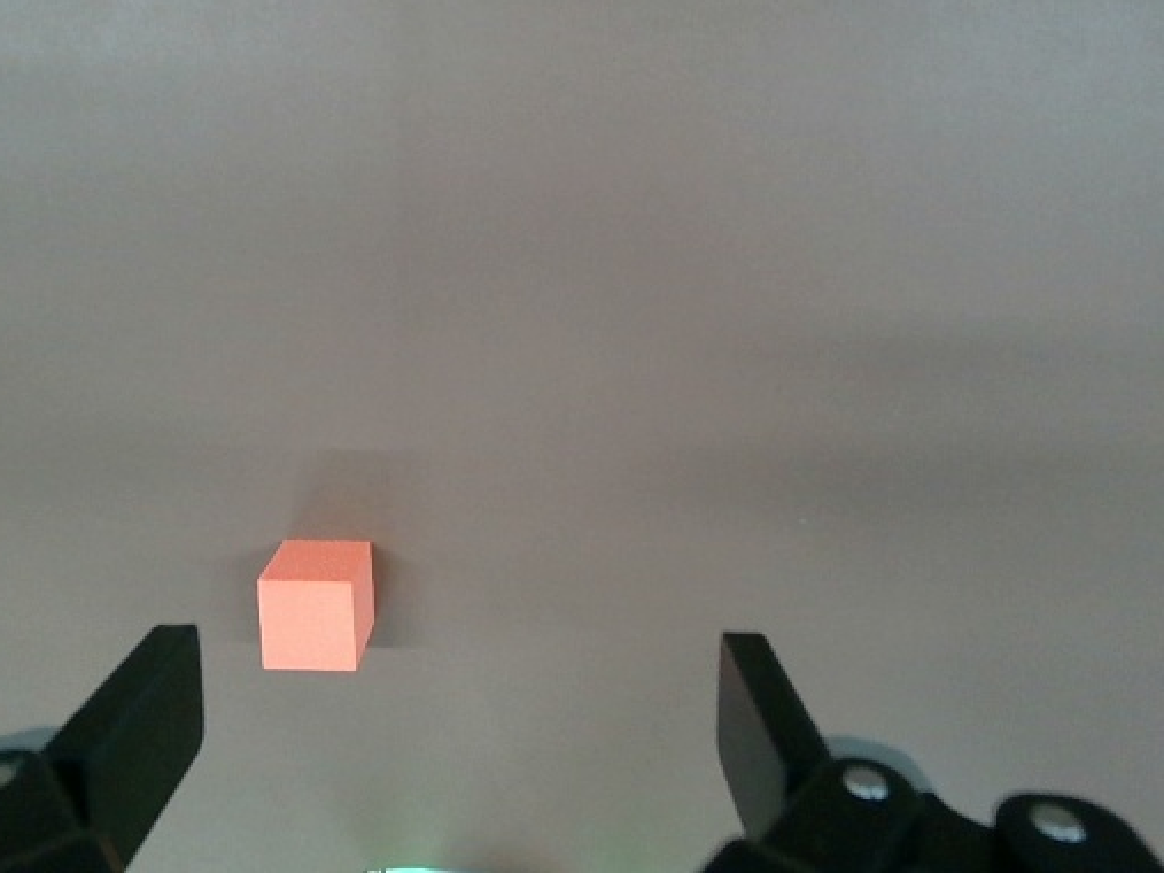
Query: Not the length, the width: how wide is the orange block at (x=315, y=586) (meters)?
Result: approximately 0.073 m
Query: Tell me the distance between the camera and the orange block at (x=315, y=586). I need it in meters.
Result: approximately 0.555 m
